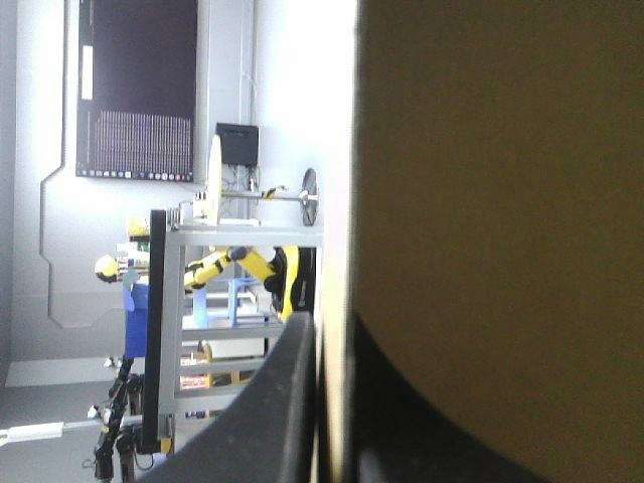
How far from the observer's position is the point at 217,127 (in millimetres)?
5753

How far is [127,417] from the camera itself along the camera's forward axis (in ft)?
5.903

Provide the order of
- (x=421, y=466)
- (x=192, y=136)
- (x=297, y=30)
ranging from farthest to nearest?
(x=192, y=136)
(x=297, y=30)
(x=421, y=466)

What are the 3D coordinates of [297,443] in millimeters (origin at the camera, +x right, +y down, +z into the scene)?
(-3, 32, 70)

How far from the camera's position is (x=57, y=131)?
5.320 metres

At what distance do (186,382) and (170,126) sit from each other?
327.2 cm

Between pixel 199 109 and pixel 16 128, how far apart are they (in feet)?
6.116

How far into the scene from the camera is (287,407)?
77 mm

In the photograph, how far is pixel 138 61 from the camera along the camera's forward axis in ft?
17.940

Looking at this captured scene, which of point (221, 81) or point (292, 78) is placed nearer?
point (292, 78)

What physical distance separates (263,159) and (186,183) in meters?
0.995

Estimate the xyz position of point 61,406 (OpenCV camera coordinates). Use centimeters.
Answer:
(-264.1, 195.4, 518.5)

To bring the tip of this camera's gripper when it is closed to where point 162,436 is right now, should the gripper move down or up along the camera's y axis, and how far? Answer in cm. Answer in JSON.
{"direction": "down", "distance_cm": 72.7}

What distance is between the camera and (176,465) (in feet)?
0.205

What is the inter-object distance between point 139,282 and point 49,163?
3.732 metres

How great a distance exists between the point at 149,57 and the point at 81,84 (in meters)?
0.763

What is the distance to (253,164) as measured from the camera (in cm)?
582.4

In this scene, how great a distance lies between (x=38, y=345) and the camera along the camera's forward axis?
548.8 cm

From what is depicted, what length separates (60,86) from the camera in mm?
5295

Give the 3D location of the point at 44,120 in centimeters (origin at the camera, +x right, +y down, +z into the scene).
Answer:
(-286.6, -101.6, 527.3)

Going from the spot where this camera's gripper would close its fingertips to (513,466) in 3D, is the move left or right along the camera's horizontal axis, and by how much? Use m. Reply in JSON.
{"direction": "right", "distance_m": 0.022}

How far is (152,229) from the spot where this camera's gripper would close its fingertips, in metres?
1.636

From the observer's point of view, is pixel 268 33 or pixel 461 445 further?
pixel 268 33

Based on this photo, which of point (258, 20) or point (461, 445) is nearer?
point (461, 445)

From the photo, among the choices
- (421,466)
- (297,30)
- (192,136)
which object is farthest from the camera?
(192,136)

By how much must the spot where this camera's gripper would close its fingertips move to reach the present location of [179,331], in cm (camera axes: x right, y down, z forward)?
(-51.0, 39.0, 171.3)

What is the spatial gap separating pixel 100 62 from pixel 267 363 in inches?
236.37
